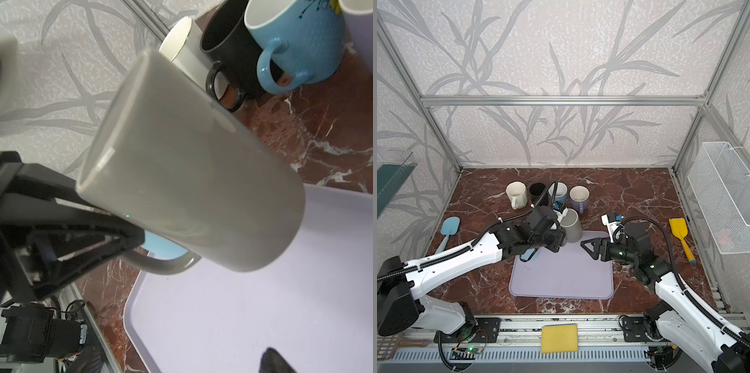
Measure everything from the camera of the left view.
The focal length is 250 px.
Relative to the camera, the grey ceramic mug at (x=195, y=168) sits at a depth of 10.9 cm.
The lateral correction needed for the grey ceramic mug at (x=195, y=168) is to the right.
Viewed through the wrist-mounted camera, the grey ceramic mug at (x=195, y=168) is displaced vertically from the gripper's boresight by 5.7 cm up.
